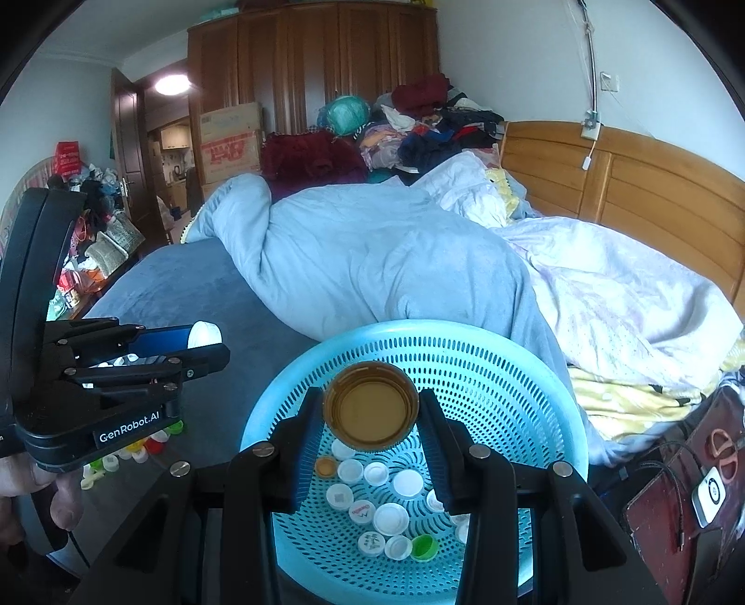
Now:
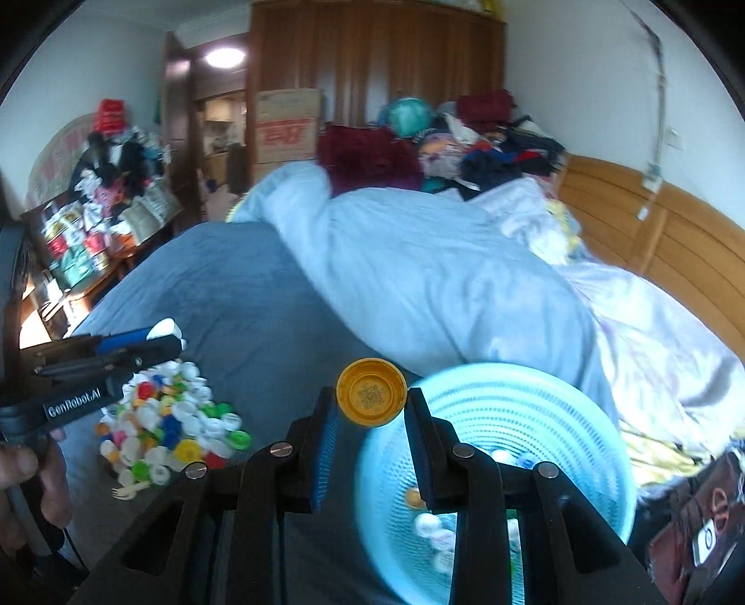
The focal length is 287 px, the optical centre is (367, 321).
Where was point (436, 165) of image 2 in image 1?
[377, 157]
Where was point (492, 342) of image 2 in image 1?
[403, 303]
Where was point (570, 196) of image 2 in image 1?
[513, 162]
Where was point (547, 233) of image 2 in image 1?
[483, 198]
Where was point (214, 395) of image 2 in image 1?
hidden
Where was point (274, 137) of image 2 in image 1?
[219, 156]
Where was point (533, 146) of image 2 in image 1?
[470, 121]
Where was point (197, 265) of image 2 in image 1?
[153, 285]
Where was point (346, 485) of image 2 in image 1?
hidden
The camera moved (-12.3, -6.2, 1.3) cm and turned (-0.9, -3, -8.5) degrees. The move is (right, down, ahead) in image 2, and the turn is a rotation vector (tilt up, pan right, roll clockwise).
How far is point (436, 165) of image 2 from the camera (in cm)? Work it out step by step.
Same point in image 1: (377, 157)
Lens distortion: too large to triangulate
Depth by eye ≈ 149.8 cm
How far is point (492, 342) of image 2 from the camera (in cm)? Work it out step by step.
Same point in image 1: (403, 303)
Lens distortion: too large to triangulate
Depth by eye ≈ 44.3 cm
